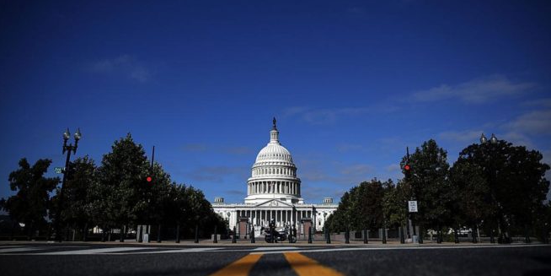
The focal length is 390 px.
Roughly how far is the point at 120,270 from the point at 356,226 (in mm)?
65325

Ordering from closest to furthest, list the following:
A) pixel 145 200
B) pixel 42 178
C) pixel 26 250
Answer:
pixel 26 250 < pixel 145 200 < pixel 42 178

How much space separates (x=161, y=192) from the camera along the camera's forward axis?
53949 millimetres

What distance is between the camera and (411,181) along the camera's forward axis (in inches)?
1488

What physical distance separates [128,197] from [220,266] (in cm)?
3882

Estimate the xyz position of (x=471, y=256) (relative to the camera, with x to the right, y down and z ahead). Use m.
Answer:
(3.29, 1.98, 6.55)

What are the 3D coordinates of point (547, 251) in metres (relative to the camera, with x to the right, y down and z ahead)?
(5.72, 2.39, 8.20)

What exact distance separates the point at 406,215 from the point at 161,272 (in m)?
39.5

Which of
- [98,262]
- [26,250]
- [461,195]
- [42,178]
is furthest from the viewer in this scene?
[42,178]

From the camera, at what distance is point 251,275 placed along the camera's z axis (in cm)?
449

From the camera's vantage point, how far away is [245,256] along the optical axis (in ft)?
28.7

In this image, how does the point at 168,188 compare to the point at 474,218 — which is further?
the point at 168,188

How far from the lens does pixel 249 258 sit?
7.62 meters

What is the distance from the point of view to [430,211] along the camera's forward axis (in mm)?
37162

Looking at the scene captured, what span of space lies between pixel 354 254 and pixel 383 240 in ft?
88.7

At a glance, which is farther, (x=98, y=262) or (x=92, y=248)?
(x=92, y=248)

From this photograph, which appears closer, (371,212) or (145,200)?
(145,200)

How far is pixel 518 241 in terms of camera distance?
40580mm

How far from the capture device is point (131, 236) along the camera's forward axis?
179 ft

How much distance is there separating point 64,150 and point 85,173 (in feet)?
53.7

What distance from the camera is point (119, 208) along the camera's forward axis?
136 ft

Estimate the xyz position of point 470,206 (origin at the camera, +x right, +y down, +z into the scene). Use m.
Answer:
(18.82, 6.59, 37.62)

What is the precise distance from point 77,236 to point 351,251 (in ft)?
130
